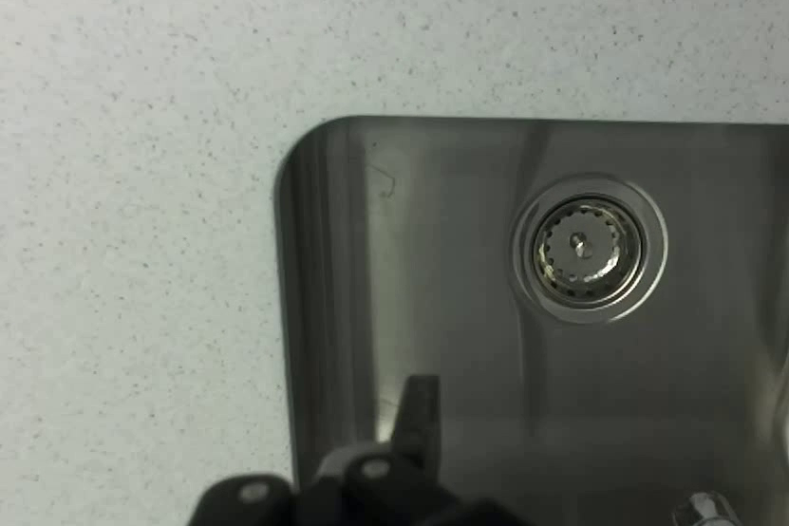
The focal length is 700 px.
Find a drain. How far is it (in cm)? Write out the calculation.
Location: (589, 252)
Endpoints: (514, 249), (666, 249)
Size in pixels = 666 - 514 = 152 px
True size: about 11.5 cm
Depth = focal length * true size / size in pixels = 700 * 11.5 / 152 = 53.0 cm
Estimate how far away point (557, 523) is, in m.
0.514
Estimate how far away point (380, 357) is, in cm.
53.2
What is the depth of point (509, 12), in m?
0.318
